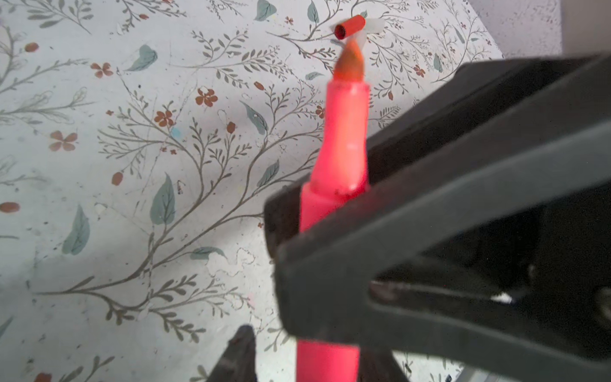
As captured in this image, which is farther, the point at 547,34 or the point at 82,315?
the point at 547,34

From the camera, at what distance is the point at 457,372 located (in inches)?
9.61

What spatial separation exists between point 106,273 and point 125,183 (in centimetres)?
5.0

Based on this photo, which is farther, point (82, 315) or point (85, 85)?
point (85, 85)

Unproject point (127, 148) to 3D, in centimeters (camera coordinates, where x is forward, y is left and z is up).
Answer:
(18.8, 11.6, 2.7)

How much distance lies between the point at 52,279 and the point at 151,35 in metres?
0.170

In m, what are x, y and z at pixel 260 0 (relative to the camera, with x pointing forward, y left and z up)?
(0.283, 0.045, 0.181)

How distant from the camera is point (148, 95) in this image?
204mm

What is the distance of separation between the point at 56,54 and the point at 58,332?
0.160m

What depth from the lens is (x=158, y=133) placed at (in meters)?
0.199

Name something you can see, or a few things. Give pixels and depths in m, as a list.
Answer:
- held pink pen (340,170): 0.058 m

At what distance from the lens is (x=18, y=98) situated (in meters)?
0.170

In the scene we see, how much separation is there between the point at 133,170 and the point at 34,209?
51mm

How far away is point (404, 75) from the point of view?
348 mm

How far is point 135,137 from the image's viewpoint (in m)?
0.192

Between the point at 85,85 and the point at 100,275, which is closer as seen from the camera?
the point at 100,275

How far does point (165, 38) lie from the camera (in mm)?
224

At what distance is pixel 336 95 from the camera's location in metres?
0.060
